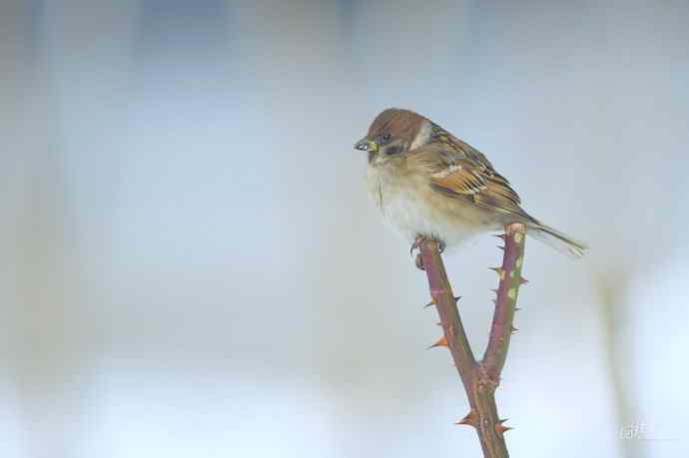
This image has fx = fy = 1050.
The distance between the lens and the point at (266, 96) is 556 mm.
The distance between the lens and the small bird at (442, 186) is 517 mm.
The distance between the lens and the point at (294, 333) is 529 mm.
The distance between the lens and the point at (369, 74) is 554 mm.
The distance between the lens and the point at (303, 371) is 525 mm.
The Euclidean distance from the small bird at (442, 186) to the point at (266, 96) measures 110 mm.
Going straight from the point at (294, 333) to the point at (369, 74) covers 142 mm.
